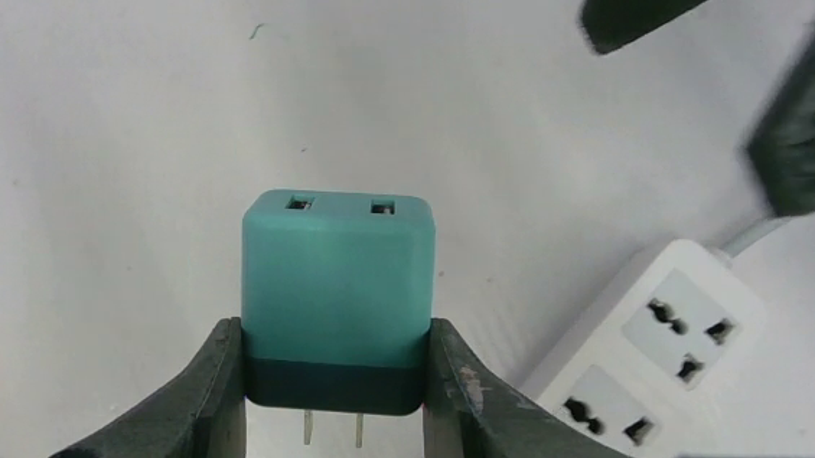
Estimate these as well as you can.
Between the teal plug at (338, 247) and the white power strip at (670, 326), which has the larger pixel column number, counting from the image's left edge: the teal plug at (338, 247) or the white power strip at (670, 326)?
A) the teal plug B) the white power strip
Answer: B)
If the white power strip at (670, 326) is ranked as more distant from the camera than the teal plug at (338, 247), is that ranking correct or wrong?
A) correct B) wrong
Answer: A)
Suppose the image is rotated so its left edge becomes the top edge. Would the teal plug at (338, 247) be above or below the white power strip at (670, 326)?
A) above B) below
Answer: A)
